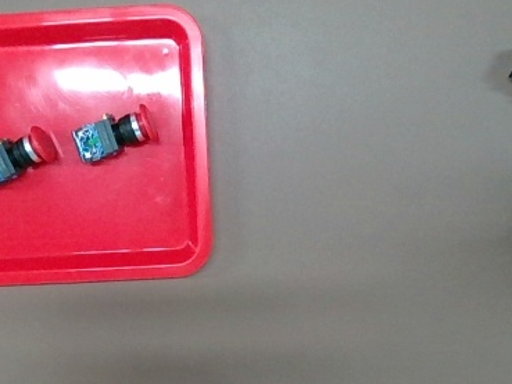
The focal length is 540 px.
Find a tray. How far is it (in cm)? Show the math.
Pixel: (40, 264)
Edge pixels: (30, 13), (45, 283)
Size in the image = √((45 - 30)² + (283 - 13)²) = 270 px
Real size ≈ 26.7 cm
Depth = focal length · real size / size in the image = 540 · 26.7 / 270 = 53.4 cm
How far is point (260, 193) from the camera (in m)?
0.568
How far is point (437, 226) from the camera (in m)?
0.572
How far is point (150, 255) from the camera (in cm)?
57.5
